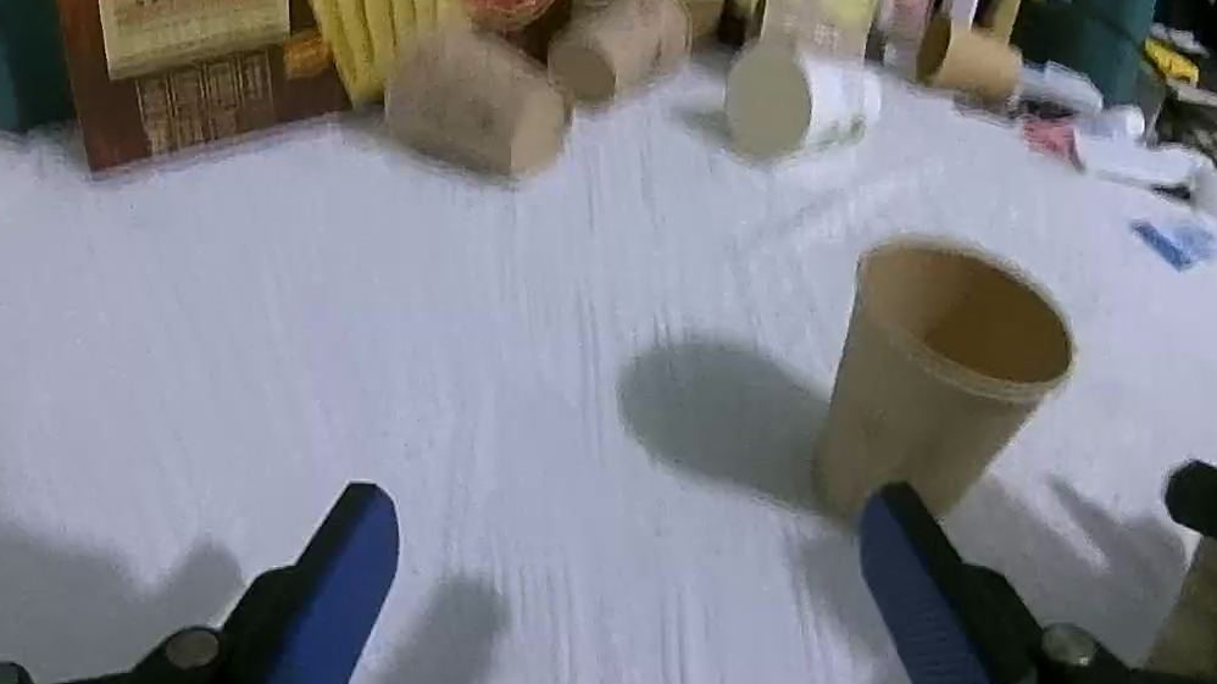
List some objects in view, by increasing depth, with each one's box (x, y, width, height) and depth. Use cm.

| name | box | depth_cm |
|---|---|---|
| beige paper cup | [813, 241, 260, 276] | 24.2 |
| beige paper cup | [384, 27, 188, 150] | 36.9 |
| white paper cup | [724, 43, 158, 116] | 42.2 |
| beige paper cup | [916, 15, 106, 92] | 57.0 |

